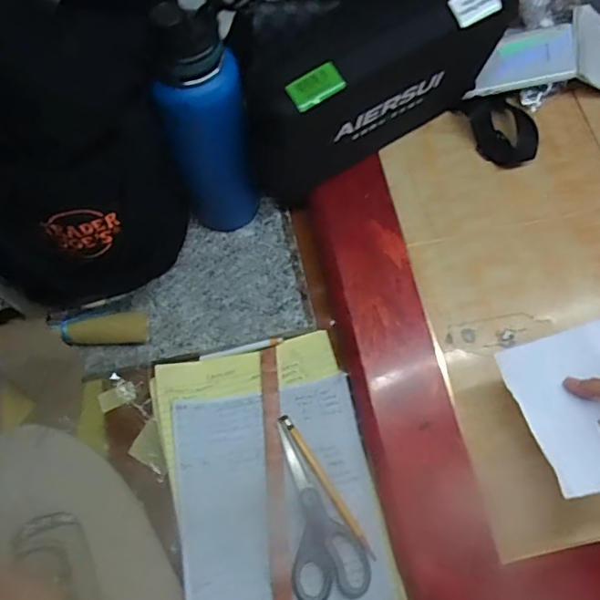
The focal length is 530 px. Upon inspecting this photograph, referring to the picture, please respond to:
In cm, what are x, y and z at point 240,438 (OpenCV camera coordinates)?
(-6.8, 15.6, 60.3)

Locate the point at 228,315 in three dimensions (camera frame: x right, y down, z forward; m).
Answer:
(-0.087, 0.018, 0.648)

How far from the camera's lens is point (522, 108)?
71.4 cm

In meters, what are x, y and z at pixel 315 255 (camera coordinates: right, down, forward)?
(0.020, -0.058, 0.696)

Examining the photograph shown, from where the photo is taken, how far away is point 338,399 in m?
0.615

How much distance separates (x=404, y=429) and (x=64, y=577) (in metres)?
0.384

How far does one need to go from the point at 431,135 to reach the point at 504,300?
0.247 metres

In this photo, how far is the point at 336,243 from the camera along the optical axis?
661 millimetres

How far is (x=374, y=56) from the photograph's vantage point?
56.3cm

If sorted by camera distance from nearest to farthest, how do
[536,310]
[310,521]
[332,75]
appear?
[332,75]
[310,521]
[536,310]

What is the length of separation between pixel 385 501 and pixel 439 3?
20.17 inches

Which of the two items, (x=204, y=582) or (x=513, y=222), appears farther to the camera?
(x=513, y=222)

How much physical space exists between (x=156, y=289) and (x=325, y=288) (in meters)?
0.215

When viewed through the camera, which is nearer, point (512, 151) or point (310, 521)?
point (310, 521)

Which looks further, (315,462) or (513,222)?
(513,222)

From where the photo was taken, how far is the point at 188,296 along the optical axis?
657 millimetres

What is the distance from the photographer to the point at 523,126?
0.693 meters

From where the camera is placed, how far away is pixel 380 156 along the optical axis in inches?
27.93

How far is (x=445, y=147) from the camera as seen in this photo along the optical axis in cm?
70.7

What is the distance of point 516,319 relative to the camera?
619 mm

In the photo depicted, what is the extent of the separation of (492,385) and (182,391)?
34.8 cm

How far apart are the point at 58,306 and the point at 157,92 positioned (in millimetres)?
306

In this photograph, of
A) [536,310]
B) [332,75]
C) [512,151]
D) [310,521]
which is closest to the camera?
[332,75]
